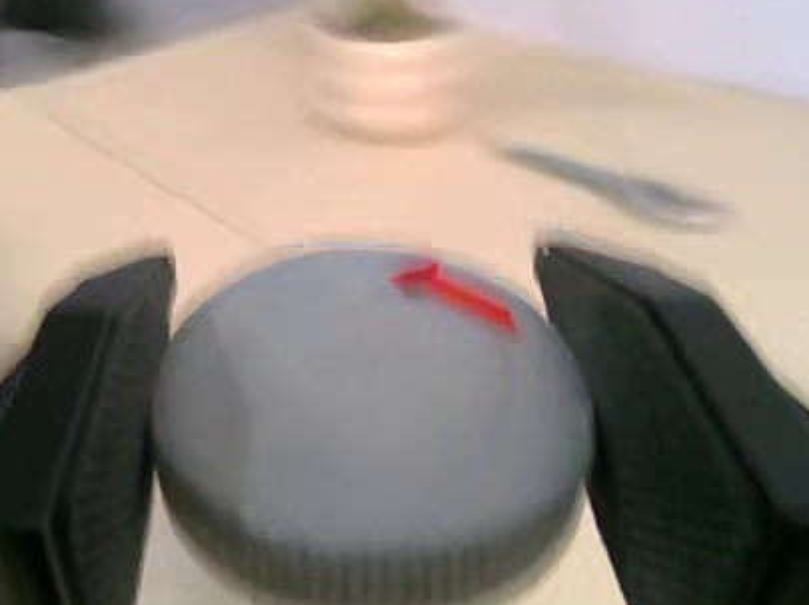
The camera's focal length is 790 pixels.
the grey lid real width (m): 0.04
